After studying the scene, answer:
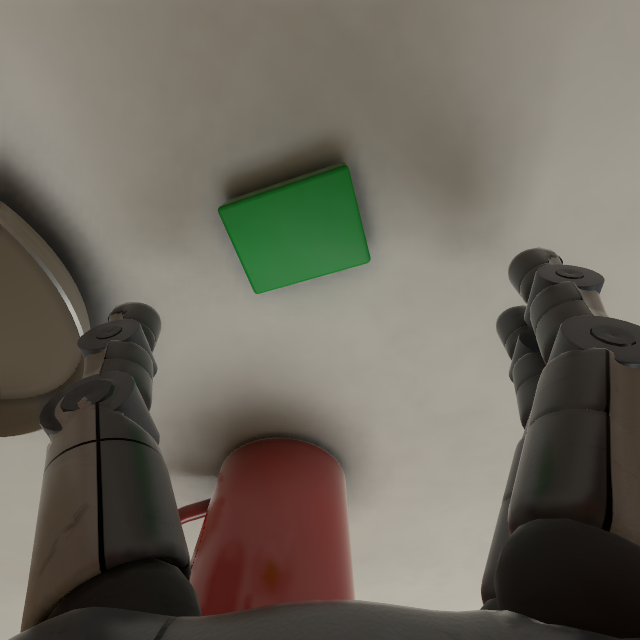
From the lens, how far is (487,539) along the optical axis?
0.988ft

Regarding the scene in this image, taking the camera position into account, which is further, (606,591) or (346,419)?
(346,419)

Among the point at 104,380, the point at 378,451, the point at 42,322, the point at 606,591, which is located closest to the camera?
the point at 606,591

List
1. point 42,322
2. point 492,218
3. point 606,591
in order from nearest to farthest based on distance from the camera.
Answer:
point 606,591 → point 492,218 → point 42,322

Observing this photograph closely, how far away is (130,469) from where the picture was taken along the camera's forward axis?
0.202ft

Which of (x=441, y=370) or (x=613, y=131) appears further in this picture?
(x=441, y=370)

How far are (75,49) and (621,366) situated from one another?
197 mm

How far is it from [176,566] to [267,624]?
32 mm

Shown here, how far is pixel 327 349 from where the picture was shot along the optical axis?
19.6cm

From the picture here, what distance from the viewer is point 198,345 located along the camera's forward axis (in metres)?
0.20

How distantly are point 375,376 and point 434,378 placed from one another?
3.7 centimetres

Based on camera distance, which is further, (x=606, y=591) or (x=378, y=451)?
(x=378, y=451)

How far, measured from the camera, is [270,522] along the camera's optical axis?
18.0cm

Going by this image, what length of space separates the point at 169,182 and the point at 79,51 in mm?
52

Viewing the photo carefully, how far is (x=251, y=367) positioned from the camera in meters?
0.20

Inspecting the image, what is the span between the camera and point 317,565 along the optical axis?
0.17 meters

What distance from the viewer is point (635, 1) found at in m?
0.12

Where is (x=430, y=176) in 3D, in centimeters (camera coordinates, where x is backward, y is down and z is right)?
(-14.7, -6.4, 4.9)

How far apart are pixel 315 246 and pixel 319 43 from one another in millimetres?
75

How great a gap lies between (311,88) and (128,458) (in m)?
0.14

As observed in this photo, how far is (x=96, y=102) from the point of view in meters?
0.14

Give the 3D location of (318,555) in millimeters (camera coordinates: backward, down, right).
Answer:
(-174, 124, -1)

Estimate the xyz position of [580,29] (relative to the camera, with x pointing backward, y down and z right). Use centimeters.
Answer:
(-12.2, -10.7, 9.6)
